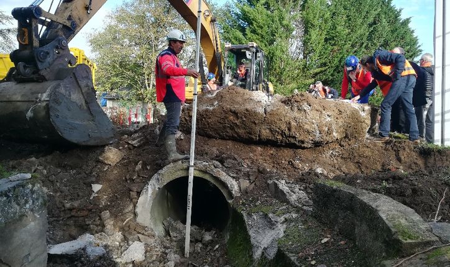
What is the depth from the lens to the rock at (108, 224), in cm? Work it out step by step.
Opposite edges: (105, 210), (110, 235)
Actual span across the view: about 32.2 cm
Span in pixels = sqrt((110 - 105)^2 + (235 - 210)^2) = 25 px
Focal length: about 370 px
Depth = focal length * actual span / span in pixels = 370 * 32.2 / 25 = 476.6 cm
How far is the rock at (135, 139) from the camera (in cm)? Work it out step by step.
Opposite edges: (130, 145), (143, 134)
Actual span across the view: about 26.4 cm
Span in pixels = sqrt((143 - 130)^2 + (145 - 134)^2) = 17 px
Depth = focal length * actual span / span in pixels = 370 * 26.4 / 17 = 574.6 cm
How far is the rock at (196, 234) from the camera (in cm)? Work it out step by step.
Opposite edges: (195, 225), (195, 241)
Actual span across the view: about 22.8 cm
Span in pixels = 241 - 225 = 16 px
Depth = focal length * actual span / span in pixels = 370 * 22.8 / 16 = 527.2 cm
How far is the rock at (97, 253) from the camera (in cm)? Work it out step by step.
Opposite edges: (85, 251), (106, 251)
Actual span across the view: about 24.0 cm
Span in pixels = 106 - 85 = 21 px
Depth = focal length * actual span / span in pixels = 370 * 24.0 / 21 = 422.9 cm
